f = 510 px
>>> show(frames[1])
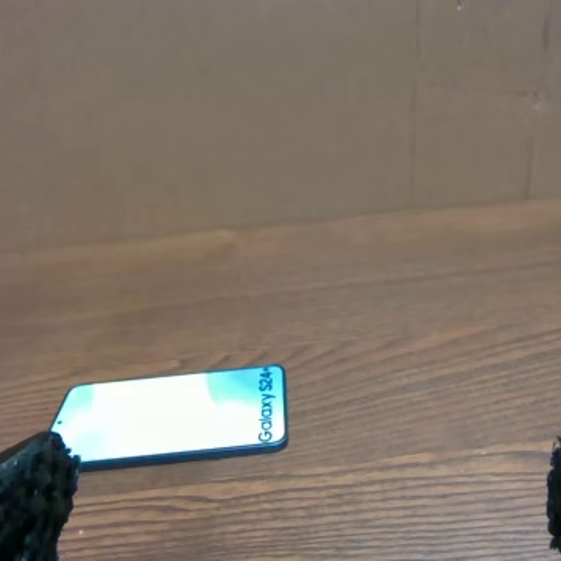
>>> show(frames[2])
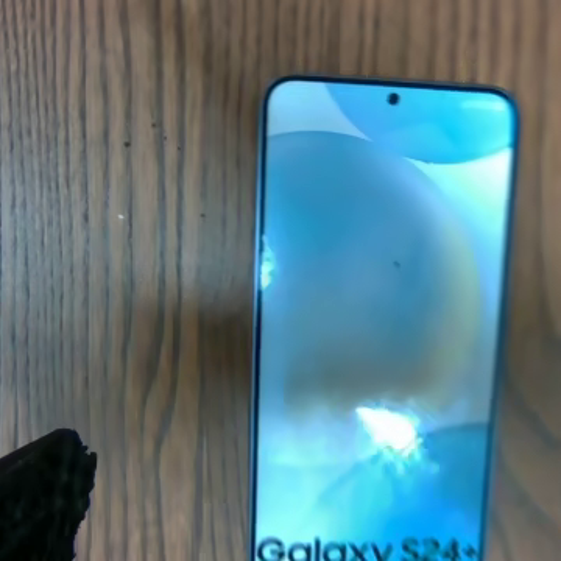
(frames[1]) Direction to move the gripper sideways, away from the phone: right.
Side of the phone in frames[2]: right.
